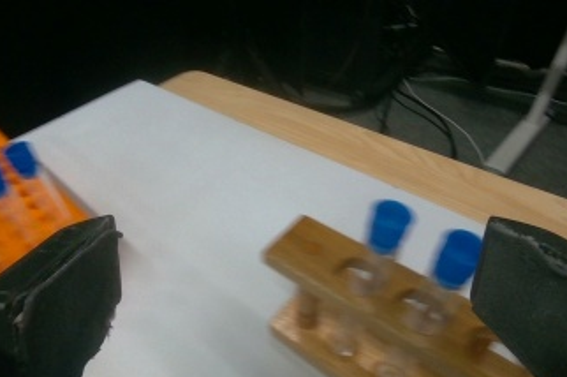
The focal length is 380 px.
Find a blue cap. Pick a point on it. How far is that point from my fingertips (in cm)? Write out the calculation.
Where the fingertips would meet: at (286, 233), depth ~ 11.2 cm
Blue cap: at (458, 259), depth ~ 13.2 cm
Forward = object depth - fingertip depth = 13.2 - 11.2 = 2.0 cm
Right of the fingertips ~ 6.1 cm
Down from the fingertips ~ 1.1 cm
Distance = sqrt(forward**2 + right**2 + down**2) = sqrt(2.0**2 + 6.1**2 + 1.1**2) = 6.5 cm
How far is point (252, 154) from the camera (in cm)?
40.1
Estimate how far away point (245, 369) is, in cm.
23.6
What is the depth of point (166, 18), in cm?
134.4
